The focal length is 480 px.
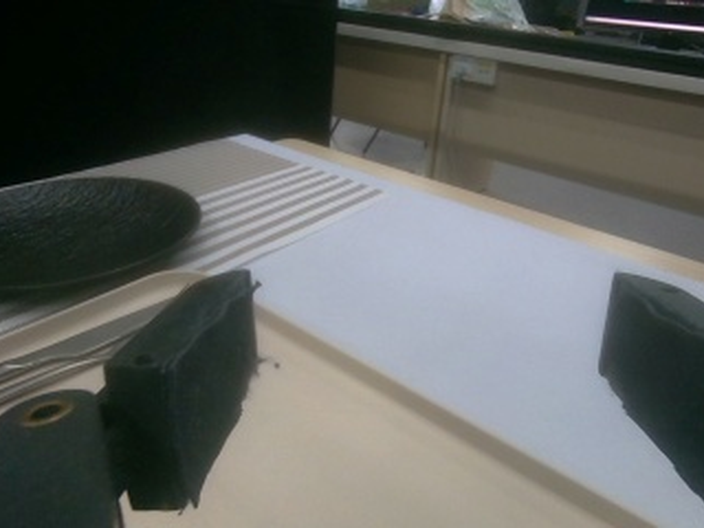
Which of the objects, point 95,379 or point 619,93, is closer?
point 95,379

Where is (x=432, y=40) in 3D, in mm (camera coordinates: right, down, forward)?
(264, -729, 1542)

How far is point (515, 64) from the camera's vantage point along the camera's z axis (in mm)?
1426

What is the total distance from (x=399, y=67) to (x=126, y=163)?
1.303 metres

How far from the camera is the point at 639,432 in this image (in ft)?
0.880

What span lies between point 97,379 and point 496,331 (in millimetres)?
258

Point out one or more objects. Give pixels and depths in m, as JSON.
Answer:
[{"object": "white sheet", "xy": [491, 298], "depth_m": 0.379}, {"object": "bare tray", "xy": [381, 438], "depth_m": 0.255}, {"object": "plate", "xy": [56, 232], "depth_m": 0.410}]

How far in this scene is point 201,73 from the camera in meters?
0.798

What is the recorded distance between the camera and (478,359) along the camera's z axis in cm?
31.5

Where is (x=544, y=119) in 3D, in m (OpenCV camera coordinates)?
(0.600, -0.448, 1.446)

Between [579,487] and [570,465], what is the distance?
0.024 metres

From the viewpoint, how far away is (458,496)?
0.228 m

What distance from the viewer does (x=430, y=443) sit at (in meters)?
0.253

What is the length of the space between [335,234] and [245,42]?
0.569m

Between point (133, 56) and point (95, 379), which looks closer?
point (95, 379)

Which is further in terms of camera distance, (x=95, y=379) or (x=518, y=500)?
(x=95, y=379)

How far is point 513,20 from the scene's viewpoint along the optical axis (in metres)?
1.722

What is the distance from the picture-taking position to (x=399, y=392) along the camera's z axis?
0.913 feet
